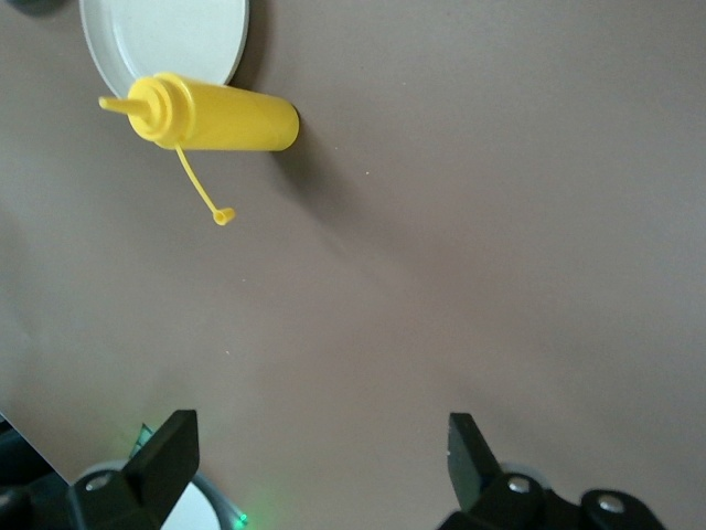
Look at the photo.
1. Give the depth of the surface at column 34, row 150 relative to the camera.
54.1 cm from the camera.
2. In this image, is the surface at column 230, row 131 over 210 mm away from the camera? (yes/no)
Yes.
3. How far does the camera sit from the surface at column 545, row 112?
31.3 cm, roughly.
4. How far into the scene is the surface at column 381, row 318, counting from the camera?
I'd say 40.8 cm.
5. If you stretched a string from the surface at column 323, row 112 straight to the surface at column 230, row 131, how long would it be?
Roughly 10.3 cm in a straight line.
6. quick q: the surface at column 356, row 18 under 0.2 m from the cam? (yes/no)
No.
